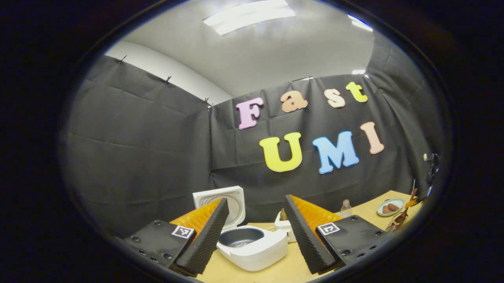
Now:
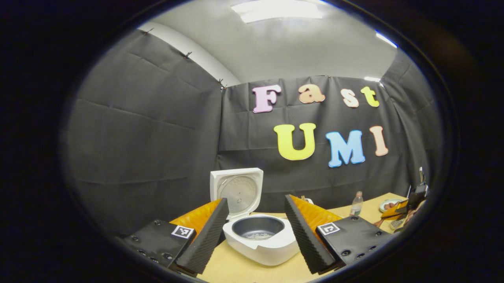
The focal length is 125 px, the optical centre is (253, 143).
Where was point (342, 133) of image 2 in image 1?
[330, 137]
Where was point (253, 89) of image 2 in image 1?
[237, 105]
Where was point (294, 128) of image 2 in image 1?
[279, 140]
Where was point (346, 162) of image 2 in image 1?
[338, 166]
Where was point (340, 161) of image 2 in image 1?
[331, 166]
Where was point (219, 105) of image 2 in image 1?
[207, 125]
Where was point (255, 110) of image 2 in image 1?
[240, 126]
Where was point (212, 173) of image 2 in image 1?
[193, 194]
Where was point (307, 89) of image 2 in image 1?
[289, 96]
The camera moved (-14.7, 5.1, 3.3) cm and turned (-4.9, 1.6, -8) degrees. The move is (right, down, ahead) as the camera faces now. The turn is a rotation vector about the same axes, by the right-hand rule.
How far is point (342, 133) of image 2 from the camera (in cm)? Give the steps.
Match in image 1: (330, 137)
Lens distortion: too large to triangulate
Depth ≈ 86.8 cm
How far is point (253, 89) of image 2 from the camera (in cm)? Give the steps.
Match in image 1: (237, 105)
Lens distortion: too large to triangulate
Depth ≈ 127.3 cm
